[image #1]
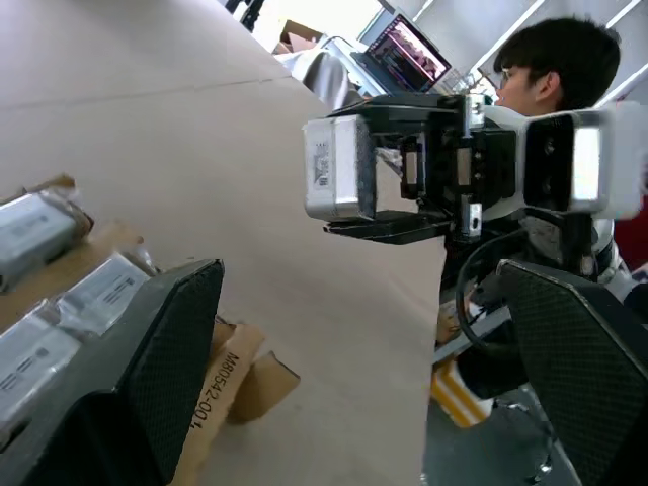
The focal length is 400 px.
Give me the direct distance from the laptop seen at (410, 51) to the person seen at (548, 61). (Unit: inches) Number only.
31.0

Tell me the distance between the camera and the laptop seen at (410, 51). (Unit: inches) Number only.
59.5

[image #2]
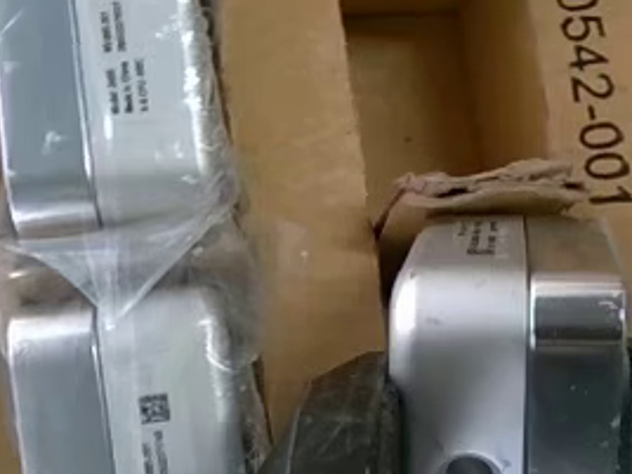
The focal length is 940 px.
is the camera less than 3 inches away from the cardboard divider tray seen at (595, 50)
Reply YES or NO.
NO

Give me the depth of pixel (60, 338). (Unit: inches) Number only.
3.9

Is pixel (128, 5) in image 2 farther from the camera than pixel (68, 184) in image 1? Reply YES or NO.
NO

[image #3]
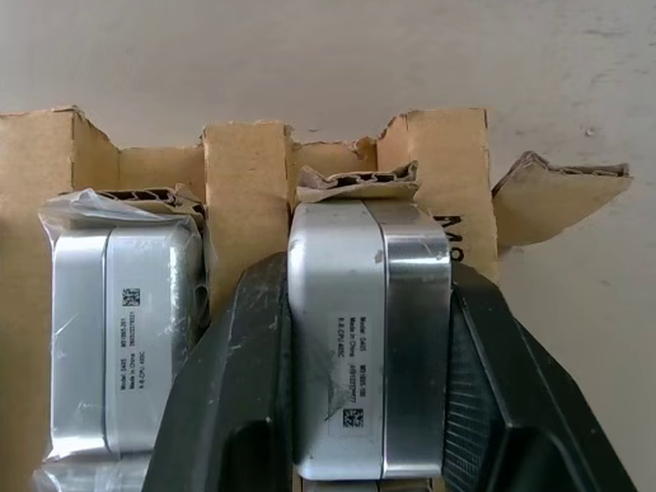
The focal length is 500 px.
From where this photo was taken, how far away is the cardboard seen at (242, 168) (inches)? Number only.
4.0

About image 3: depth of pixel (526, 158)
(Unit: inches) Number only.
4.1

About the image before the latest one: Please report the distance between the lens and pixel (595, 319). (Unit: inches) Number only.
3.4

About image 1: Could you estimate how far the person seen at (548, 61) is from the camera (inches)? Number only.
32.4

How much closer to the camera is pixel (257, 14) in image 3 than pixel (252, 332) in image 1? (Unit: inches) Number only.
3.2

